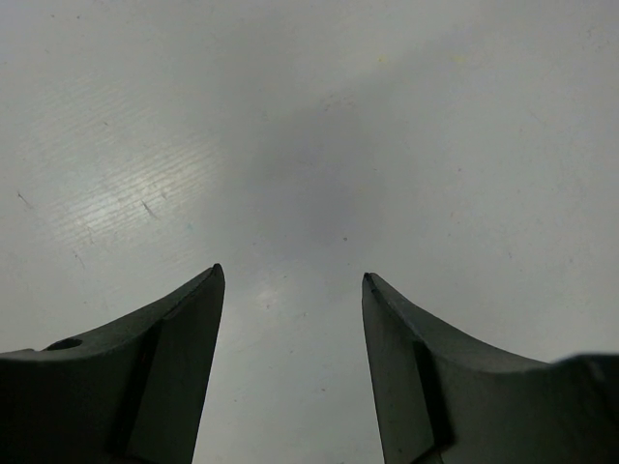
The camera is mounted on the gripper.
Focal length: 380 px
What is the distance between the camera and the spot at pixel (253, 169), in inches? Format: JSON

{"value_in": 12.0}

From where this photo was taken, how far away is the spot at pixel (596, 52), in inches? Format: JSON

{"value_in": 14.0}

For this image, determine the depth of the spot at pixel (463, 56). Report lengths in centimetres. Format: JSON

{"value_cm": 32.7}

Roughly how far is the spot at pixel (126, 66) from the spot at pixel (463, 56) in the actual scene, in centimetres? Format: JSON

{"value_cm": 27.6}

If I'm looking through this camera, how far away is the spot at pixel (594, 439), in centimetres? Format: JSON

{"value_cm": 3.5}

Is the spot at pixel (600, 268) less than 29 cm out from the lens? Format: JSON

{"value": false}

